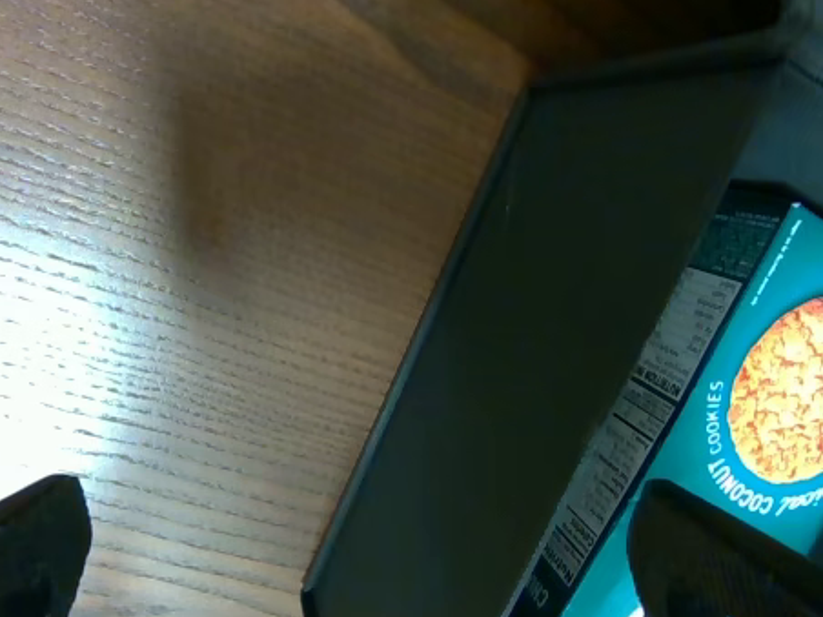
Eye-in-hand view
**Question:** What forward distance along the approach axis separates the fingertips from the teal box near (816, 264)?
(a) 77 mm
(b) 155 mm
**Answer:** a

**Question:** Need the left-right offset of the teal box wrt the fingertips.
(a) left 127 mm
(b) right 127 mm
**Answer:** b

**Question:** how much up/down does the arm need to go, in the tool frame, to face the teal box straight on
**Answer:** Up 10 mm

